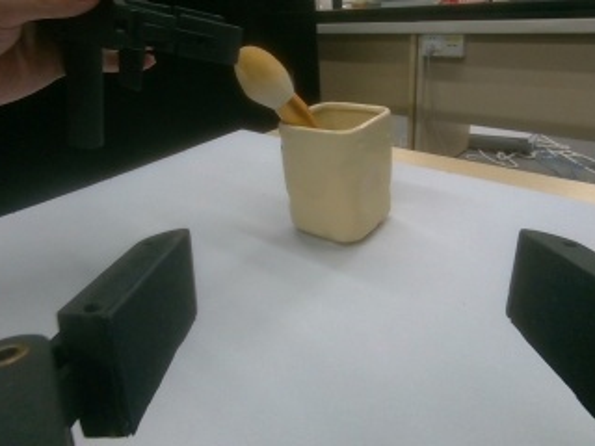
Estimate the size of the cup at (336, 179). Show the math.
True size ≈ 13.6 cm
Opposite edges: (336, 103), (336, 242)
Size in pixels = 242 - 103 = 139 px
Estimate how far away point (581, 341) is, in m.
0.078
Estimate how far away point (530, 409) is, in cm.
21.7
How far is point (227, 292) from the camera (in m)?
0.328
